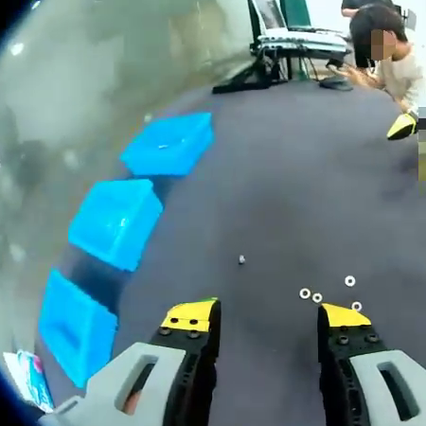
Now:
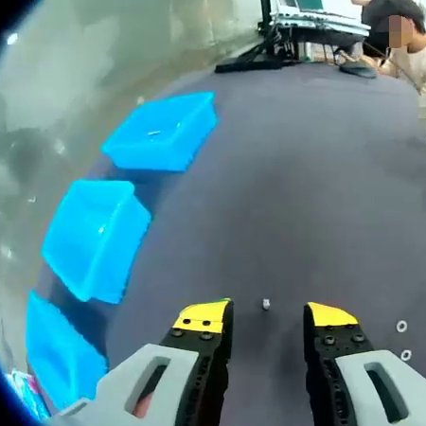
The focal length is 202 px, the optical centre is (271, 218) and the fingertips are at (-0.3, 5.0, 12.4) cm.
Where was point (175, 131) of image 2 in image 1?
[180, 145]
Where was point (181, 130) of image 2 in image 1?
[185, 143]
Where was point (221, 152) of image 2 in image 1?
[217, 161]
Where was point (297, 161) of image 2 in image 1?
[284, 169]
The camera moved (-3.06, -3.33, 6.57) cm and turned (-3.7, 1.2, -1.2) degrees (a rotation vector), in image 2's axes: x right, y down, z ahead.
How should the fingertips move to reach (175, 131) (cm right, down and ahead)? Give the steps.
Same point in image 1: (180, 145)
Lens distortion: too large to triangulate
Depth ≈ 19.5 cm
Right of the camera ≈ -10.9 cm
Down from the camera ≈ -9.9 cm
From the fingertips = (right, down, depth) − fingertips = (-10.9, -9.9, 19.5) − (-0.3, 5.0, 12.4) = (-10.6, -14.9, 7.1) cm
If I closed now, would that point be between the fingertips? no
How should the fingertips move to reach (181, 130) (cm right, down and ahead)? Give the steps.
Same point in image 1: (185, 143)
Lens distortion: too large to triangulate
Depth ≈ 19.8 cm
Right of the camera ≈ -10.3 cm
Down from the camera ≈ -10.1 cm
From the fingertips = (right, down, depth) − fingertips = (-10.3, -10.1, 19.8) − (-0.3, 5.0, 12.4) = (-10.0, -15.1, 7.4) cm
If I closed now, would that point be between the fingertips? no
